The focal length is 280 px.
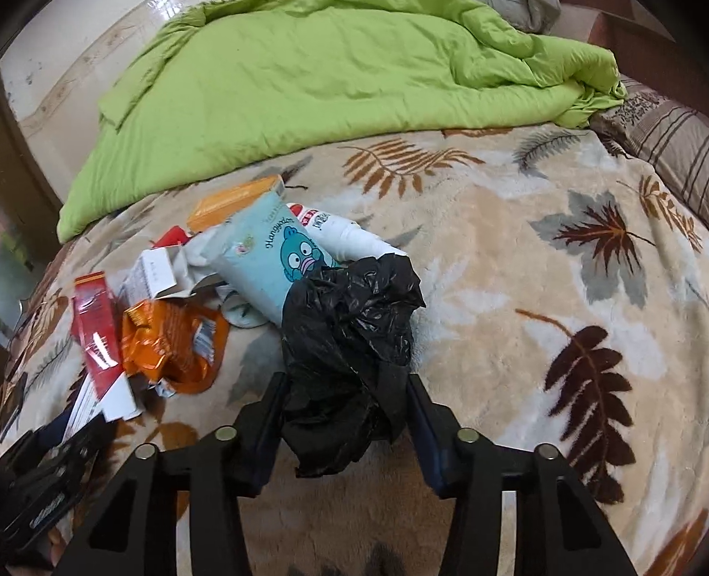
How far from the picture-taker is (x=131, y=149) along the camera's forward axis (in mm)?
346

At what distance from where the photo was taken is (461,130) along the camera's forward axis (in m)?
0.326

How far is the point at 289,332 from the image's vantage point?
0.354 ft

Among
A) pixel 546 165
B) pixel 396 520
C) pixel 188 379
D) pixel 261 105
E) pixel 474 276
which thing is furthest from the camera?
pixel 261 105

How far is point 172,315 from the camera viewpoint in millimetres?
124

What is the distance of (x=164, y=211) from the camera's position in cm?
32.7

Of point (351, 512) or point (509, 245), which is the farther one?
point (509, 245)

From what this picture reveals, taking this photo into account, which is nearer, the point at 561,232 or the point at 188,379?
the point at 188,379

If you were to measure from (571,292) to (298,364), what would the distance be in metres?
0.164

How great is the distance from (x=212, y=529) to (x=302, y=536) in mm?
74

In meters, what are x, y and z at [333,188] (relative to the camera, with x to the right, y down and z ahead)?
(-0.020, -0.098, 0.264)

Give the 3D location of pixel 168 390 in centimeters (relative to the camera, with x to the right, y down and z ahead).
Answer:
(-11.9, 6.5, 14.5)

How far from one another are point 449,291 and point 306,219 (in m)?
0.105

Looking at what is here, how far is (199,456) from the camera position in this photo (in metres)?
0.059

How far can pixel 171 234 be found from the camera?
0.204 meters

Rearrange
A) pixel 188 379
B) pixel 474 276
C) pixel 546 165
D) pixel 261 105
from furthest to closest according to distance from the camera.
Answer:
1. pixel 261 105
2. pixel 546 165
3. pixel 474 276
4. pixel 188 379

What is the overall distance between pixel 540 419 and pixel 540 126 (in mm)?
448

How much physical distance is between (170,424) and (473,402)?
17.1 centimetres

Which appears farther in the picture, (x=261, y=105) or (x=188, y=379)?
(x=261, y=105)

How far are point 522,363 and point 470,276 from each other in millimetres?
60

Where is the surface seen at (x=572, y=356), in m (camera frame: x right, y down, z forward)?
(0.116, 0.034, 0.114)

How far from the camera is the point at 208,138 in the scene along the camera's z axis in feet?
1.140

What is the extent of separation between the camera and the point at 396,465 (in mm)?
102
